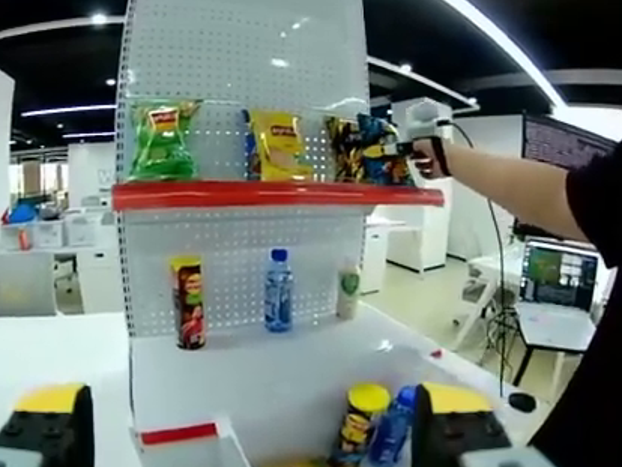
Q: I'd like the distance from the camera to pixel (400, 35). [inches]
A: 111.3 inches.
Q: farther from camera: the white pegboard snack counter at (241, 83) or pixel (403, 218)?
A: Pixel (403, 218).
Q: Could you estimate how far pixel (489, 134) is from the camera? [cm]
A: 433.8 centimetres.
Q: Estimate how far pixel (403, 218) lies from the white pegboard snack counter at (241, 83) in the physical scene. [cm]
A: 409.8 centimetres.
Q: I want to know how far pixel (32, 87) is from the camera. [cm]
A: 267.9 centimetres.
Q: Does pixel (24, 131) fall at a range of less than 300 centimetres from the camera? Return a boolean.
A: False
